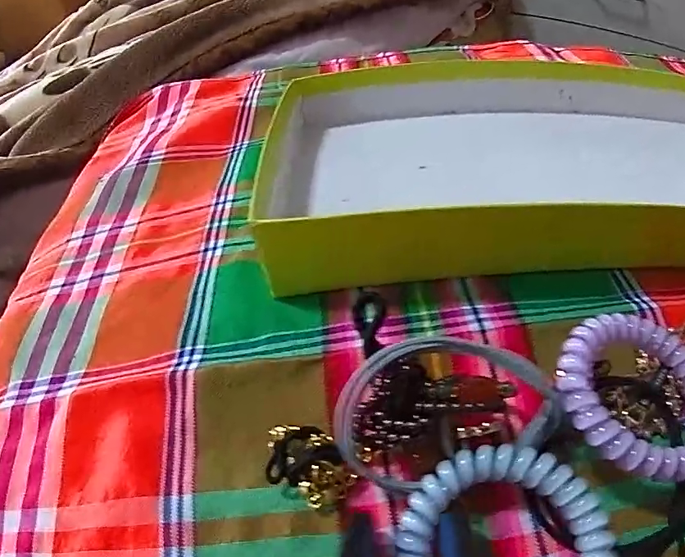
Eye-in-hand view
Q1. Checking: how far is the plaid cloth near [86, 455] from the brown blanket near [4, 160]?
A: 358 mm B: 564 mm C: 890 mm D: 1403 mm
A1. A

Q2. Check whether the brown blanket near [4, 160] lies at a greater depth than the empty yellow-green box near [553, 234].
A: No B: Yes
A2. B

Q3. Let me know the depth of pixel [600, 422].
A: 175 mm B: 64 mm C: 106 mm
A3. C

